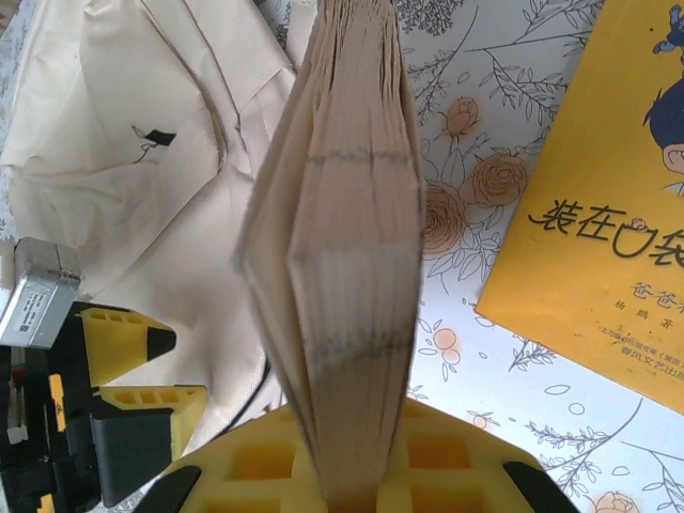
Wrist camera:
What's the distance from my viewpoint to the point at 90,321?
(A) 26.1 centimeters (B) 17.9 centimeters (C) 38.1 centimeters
A
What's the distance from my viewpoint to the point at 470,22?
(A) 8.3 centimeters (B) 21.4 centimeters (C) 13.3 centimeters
B
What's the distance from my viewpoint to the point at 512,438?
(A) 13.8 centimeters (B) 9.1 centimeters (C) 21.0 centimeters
C
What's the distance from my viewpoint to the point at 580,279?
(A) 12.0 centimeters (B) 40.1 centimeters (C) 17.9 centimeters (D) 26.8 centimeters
C
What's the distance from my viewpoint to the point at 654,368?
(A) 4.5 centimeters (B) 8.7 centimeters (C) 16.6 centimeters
C
